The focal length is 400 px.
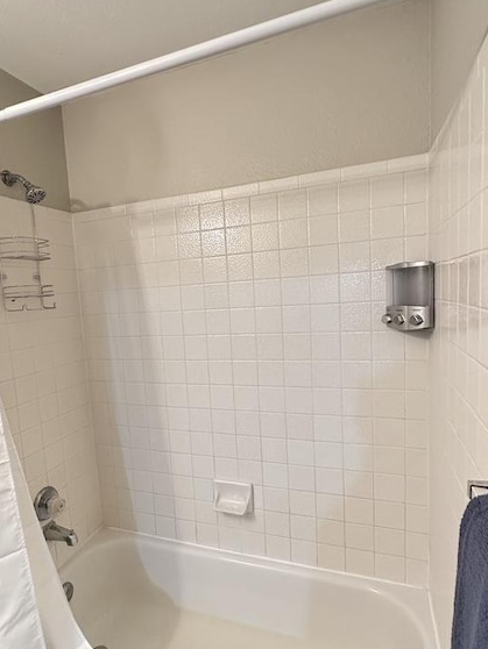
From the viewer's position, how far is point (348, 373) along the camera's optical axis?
1.49 m

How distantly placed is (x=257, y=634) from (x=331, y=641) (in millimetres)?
285

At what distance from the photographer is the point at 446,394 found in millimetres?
1134

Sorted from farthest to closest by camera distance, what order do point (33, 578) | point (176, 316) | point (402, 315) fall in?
1. point (176, 316)
2. point (402, 315)
3. point (33, 578)

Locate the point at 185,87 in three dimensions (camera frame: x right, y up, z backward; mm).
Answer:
(-235, 908, -1583)

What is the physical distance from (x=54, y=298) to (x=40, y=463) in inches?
26.5

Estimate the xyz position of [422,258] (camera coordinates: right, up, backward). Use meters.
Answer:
(0.58, 0.21, -1.40)

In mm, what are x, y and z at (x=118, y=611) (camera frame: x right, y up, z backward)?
(-561, -1270, -1667)

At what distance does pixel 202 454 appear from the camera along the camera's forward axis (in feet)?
5.49

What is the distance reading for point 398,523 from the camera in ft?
4.85

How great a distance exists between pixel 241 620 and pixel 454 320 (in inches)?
57.6

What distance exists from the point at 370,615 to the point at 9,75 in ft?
7.90

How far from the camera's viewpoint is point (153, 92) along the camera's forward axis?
1622 millimetres

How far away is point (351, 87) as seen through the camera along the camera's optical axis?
144 cm

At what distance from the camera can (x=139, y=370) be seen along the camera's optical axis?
1.73 m

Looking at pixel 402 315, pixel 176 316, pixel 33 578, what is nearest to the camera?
pixel 33 578

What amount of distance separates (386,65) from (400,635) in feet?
6.25

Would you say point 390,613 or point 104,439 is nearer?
point 390,613

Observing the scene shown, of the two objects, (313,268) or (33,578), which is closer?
(33,578)

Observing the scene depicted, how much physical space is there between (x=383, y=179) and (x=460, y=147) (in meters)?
0.47

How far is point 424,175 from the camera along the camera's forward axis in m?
1.38

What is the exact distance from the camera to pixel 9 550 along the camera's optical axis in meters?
0.97

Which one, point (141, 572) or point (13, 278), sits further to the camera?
point (141, 572)
